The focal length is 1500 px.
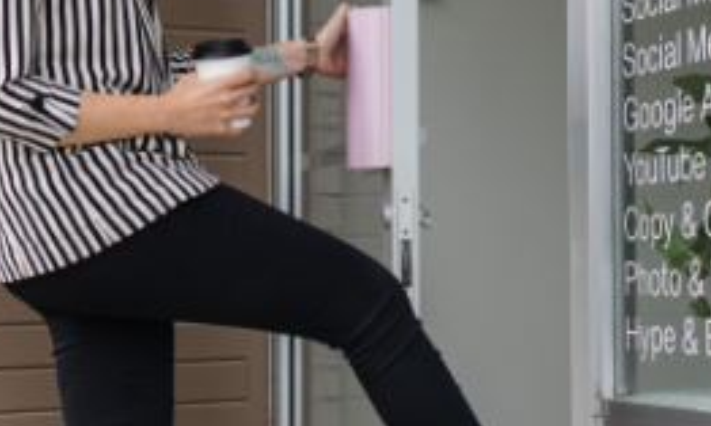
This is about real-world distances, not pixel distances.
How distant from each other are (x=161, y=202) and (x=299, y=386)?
46.3 inches

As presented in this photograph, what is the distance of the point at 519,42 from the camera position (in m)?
3.22

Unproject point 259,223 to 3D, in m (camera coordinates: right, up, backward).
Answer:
(-0.12, -0.01, -1.90)

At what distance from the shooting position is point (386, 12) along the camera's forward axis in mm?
2305

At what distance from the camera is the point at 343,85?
2750 millimetres

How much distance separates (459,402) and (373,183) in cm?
72

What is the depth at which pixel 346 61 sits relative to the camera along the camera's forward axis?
2376mm

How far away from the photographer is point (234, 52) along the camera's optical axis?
1922 mm

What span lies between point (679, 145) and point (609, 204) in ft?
0.48

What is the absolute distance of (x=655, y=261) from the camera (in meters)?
2.12

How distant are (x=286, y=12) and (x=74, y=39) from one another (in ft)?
3.56

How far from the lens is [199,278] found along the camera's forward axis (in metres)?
1.88

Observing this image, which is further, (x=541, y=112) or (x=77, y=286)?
(x=541, y=112)

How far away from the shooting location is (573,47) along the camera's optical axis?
221 centimetres

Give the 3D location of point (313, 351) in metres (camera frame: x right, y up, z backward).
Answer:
(-0.08, -0.27, -2.92)

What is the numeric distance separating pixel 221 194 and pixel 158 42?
1.02 feet

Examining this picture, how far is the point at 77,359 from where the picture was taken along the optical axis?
203 centimetres

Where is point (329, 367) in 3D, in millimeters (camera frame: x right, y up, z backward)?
(-50, -292, -2857)

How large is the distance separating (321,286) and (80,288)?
31 cm

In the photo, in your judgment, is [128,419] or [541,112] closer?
[128,419]

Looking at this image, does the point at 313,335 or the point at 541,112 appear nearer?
the point at 313,335
